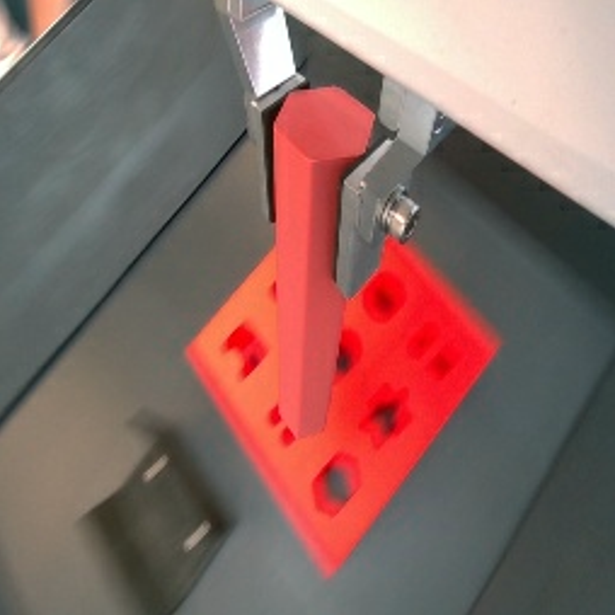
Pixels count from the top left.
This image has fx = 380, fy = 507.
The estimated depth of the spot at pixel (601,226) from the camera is 38.1 cm.
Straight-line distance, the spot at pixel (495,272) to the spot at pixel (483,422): 13.6 cm.
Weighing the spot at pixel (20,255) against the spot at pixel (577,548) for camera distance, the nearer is the spot at pixel (577,548).
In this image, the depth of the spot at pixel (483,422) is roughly 40.7 cm.
